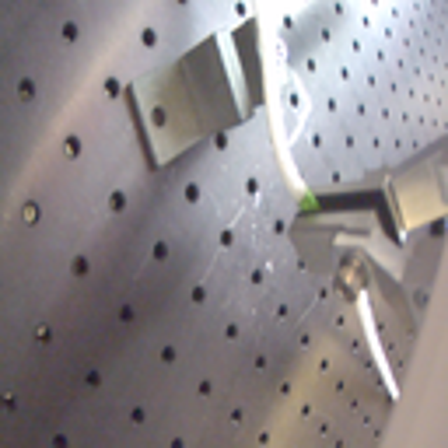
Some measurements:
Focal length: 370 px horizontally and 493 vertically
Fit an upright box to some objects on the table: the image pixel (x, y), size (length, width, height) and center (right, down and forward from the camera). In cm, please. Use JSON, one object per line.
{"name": "metal bracket", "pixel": [215, 85], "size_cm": [5.0, 2.9, 2.9], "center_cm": [-0.9, -4.1, 14.9]}

